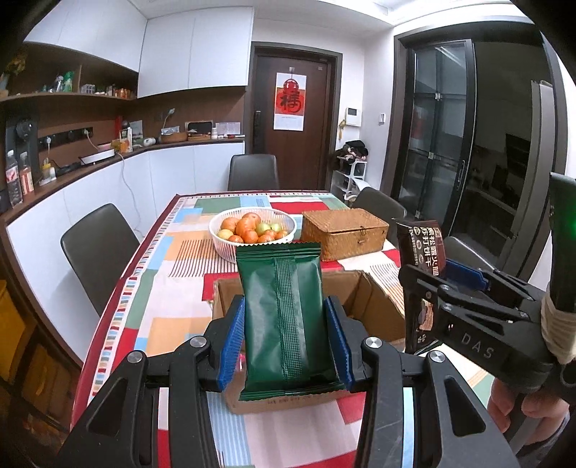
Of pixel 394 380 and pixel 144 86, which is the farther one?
pixel 144 86

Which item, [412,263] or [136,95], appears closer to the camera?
[412,263]

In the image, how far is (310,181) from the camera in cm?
251.2

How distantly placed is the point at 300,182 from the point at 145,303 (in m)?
2.306

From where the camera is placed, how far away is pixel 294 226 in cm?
62.2

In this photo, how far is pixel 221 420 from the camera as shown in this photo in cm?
23.4

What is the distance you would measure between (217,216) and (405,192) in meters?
1.689

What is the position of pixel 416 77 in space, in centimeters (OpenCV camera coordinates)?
(109.6, -140.1, 120.3)

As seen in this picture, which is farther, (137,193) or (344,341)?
(137,193)

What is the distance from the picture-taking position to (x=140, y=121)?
62.25 inches

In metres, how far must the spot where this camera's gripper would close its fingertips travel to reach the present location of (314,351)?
0.041

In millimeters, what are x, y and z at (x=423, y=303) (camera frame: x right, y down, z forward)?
(103, 43, 138)

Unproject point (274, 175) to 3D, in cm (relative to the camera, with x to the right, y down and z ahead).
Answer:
(-8.7, -54.1, 165.7)

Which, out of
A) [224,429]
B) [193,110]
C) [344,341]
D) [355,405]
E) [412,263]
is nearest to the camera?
[344,341]

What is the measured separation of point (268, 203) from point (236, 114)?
138.3 centimetres

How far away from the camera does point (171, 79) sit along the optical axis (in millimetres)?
1273

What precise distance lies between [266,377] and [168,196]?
206.4 centimetres

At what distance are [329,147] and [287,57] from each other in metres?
1.140

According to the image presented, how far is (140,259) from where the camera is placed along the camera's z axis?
0.541 meters

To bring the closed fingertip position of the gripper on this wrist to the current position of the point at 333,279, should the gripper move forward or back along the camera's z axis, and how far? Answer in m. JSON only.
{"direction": "forward", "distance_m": 0.194}

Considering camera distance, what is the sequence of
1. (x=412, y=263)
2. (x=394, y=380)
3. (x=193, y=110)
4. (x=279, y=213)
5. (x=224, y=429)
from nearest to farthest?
1. (x=394, y=380)
2. (x=412, y=263)
3. (x=224, y=429)
4. (x=279, y=213)
5. (x=193, y=110)

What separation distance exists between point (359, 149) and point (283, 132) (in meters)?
0.816

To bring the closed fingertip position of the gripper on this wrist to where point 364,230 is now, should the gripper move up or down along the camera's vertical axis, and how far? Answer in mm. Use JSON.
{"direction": "up", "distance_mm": 76}

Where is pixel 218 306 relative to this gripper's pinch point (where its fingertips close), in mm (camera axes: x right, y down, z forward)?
(-87, 45, 139)

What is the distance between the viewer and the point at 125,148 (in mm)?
1231

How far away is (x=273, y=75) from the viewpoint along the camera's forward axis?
181.4 centimetres

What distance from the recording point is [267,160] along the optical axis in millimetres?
1648
